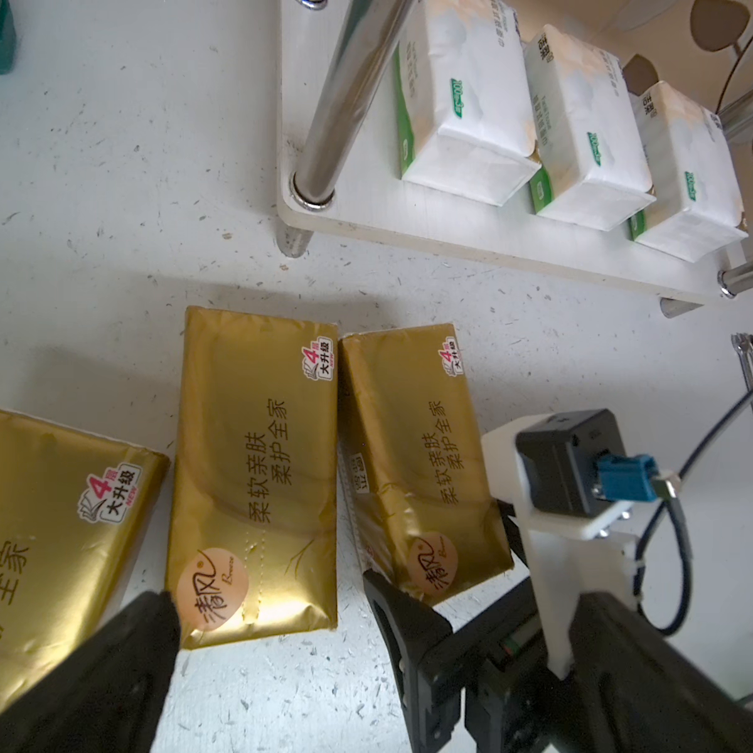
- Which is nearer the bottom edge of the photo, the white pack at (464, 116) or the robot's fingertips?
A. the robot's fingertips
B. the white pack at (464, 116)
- A. the robot's fingertips
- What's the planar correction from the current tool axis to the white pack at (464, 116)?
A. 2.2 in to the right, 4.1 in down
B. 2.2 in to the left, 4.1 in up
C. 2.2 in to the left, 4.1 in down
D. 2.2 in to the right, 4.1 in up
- D. 2.2 in to the right, 4.1 in up
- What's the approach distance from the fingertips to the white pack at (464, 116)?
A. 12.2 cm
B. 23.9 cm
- B. 23.9 cm
